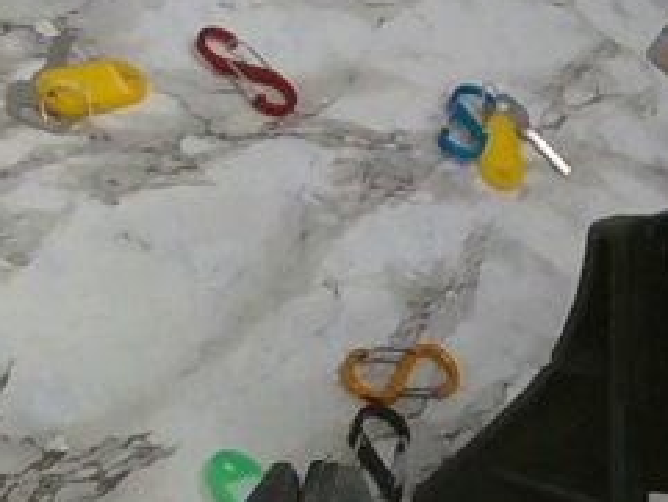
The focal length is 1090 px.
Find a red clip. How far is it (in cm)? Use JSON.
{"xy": [217, 45], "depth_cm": 46.7}
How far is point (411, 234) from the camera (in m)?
0.46
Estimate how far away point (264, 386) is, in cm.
38.4
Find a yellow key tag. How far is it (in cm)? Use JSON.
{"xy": [500, 165], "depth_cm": 50.7}
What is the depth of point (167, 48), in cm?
45.5
